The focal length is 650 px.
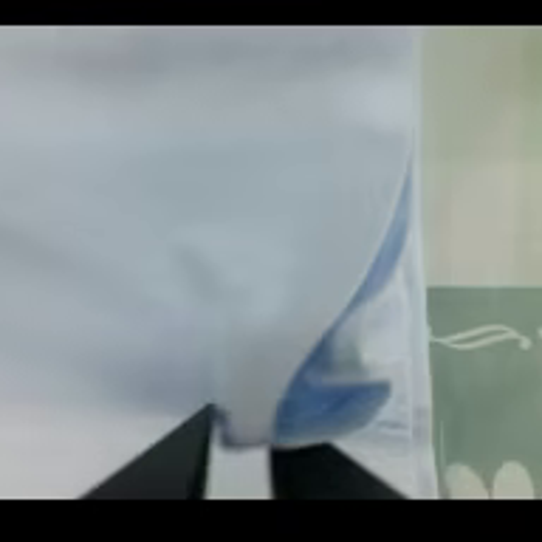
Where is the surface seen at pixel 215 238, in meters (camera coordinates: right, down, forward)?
(-0.018, -0.011, 0.212)

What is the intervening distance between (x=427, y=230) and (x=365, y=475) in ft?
0.297

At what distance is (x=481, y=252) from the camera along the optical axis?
206mm

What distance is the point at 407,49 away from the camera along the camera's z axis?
0.181 metres

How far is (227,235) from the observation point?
211mm

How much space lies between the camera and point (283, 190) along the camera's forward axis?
201 millimetres

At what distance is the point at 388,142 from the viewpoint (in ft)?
0.625

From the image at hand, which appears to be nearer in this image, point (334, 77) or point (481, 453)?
point (334, 77)

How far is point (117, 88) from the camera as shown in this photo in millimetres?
200

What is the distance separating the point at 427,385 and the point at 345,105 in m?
0.103

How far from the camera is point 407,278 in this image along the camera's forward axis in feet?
0.686

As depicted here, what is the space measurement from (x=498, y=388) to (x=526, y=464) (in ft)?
0.121

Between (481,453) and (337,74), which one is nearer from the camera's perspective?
(337,74)

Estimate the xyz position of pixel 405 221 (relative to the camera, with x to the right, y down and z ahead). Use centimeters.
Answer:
(4.1, -1.5, 20.0)

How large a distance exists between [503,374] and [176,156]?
13.4 centimetres

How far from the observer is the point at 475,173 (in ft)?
0.636

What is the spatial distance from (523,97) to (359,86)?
1.70 inches

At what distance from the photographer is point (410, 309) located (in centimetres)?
21.4

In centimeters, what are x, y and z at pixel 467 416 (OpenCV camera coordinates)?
(7.2, 5.4, 24.0)

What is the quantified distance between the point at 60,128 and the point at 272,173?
0.072 m
